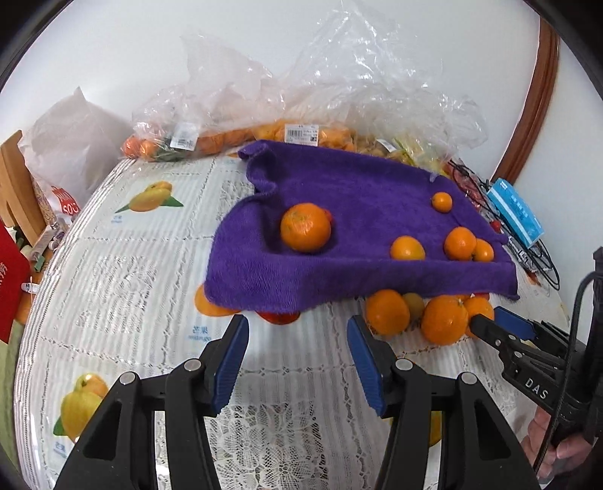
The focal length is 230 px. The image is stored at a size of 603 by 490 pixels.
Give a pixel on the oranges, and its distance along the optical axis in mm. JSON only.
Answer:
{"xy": [445, 320], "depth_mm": 149}

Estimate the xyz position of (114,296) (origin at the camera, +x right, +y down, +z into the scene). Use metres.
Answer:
(-0.153, 0.029, 0.147)

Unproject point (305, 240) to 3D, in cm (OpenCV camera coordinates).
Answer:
(0.6, -1.7, 18.3)

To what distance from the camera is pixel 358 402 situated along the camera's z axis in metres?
0.13

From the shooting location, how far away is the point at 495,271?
197 mm

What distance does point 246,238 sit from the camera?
0.16 m

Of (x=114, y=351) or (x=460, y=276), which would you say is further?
(x=460, y=276)

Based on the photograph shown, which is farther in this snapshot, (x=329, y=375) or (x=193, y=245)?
(x=193, y=245)

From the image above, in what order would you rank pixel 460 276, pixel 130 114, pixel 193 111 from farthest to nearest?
pixel 130 114
pixel 193 111
pixel 460 276

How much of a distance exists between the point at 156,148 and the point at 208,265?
0.23m

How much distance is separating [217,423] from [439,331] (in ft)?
0.56

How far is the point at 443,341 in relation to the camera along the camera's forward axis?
0.496 ft

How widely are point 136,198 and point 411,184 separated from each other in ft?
1.30

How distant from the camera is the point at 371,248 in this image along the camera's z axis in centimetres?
22.4

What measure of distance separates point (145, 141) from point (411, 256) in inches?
14.77

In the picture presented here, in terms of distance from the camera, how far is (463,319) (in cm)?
14.6

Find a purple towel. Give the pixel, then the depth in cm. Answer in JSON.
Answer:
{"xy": [339, 196], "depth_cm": 27.4}

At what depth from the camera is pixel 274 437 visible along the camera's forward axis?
0.362 ft

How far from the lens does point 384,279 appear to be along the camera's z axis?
173 millimetres
